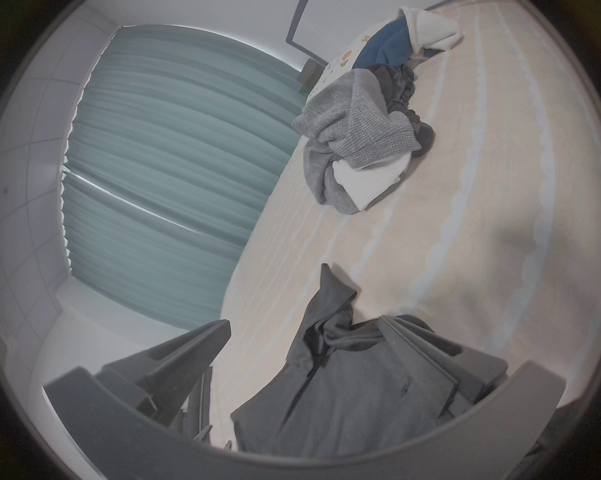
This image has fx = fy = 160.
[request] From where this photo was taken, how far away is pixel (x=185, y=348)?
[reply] around 2.1 in
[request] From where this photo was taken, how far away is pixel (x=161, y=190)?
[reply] around 43.9 in
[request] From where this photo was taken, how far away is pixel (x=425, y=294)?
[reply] around 4.4 in
